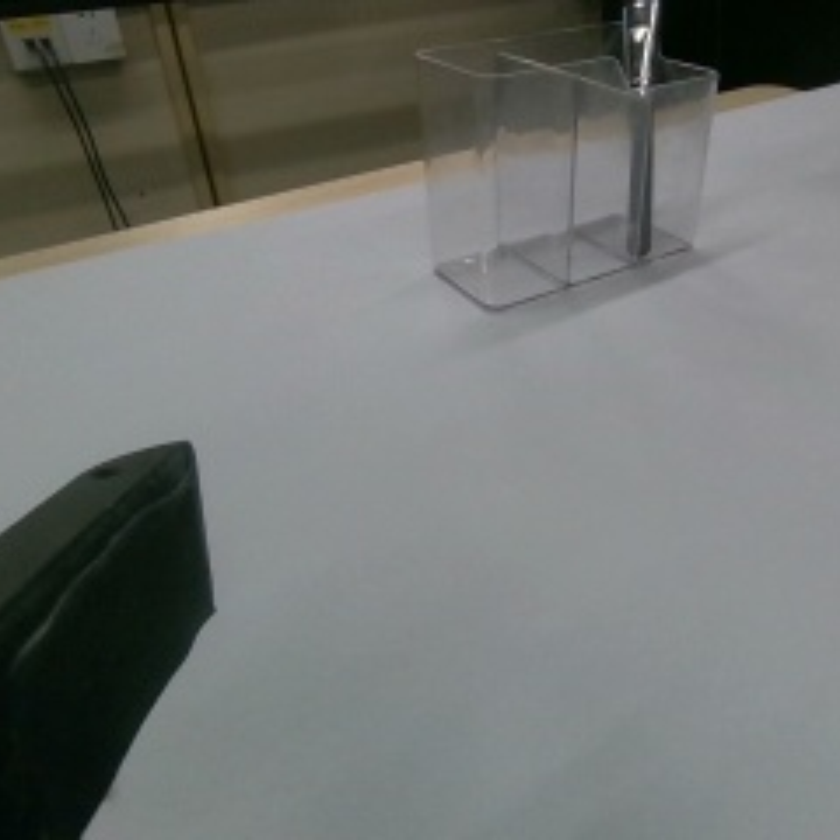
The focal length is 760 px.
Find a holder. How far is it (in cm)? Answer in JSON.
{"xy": [530, 173], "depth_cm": 31.2}
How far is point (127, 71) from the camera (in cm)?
129.6
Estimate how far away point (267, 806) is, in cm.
16.7
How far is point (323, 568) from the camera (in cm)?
22.2
